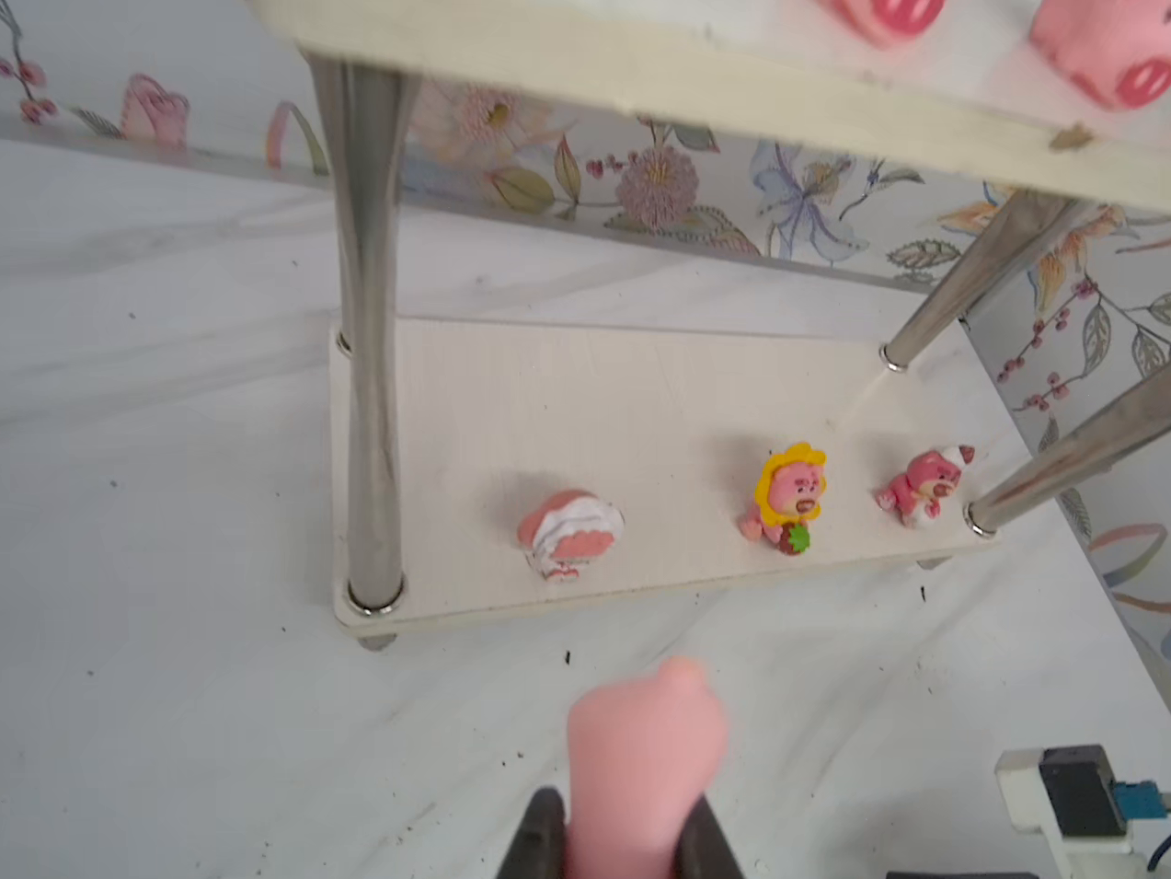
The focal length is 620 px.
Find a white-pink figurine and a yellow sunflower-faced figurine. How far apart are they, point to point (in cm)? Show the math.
White-pink figurine: pixel (571, 530), depth ≈ 31.7 cm
Yellow sunflower-faced figurine: pixel (792, 493), depth ≈ 39.1 cm
Difference across the image ≈ 13.4 cm
Depth difference = 39.1 − 31.7 = 7.4 cm
Distance = √(difference across the image² + depth difference²) = √(13.4² + 7.4²) = 15.3 cm
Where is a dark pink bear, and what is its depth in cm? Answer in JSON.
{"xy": [921, 489], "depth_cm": 45.0}
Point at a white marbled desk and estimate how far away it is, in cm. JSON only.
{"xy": [31, 507], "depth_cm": 35.3}
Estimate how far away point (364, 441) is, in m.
0.207
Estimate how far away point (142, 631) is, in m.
0.340
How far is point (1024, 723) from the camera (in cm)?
50.1
